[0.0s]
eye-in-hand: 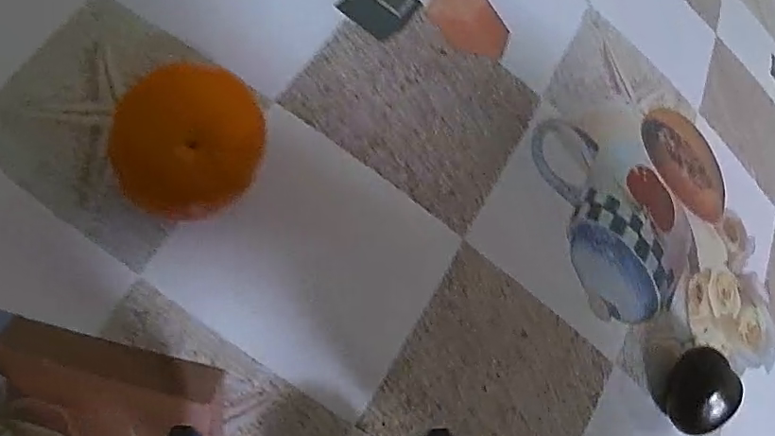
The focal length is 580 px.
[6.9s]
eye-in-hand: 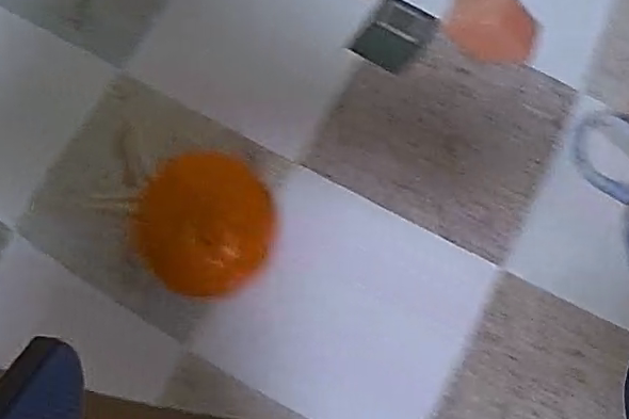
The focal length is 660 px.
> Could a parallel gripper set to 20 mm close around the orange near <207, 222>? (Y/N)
N
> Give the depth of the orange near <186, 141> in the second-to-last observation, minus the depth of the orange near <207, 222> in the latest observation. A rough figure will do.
-33 mm
